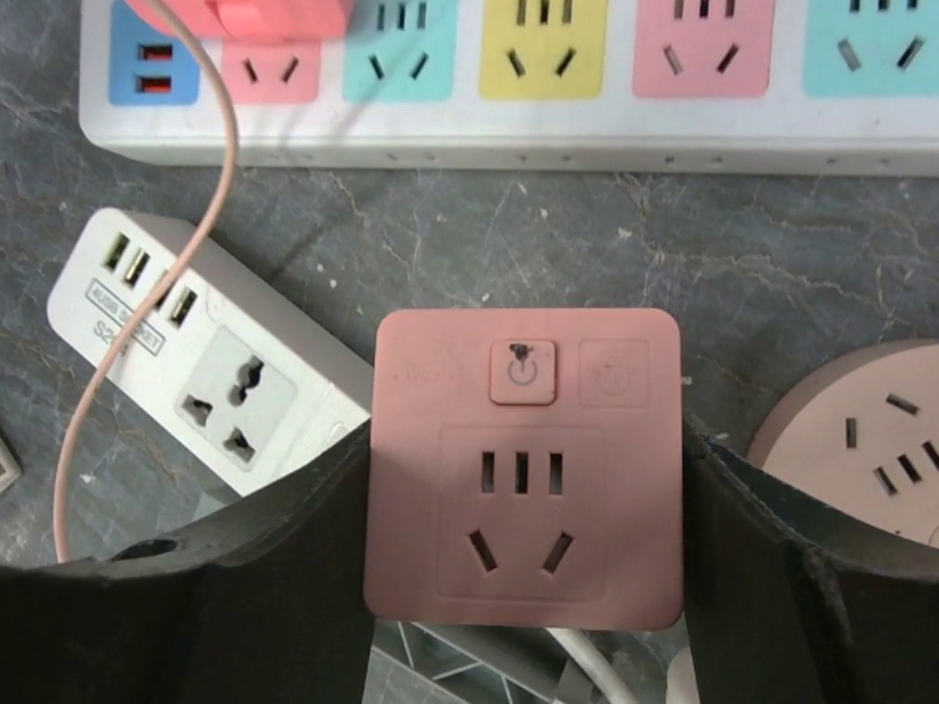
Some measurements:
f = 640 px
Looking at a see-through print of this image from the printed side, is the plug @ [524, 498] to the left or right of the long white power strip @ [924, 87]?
Left

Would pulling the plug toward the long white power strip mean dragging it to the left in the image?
No

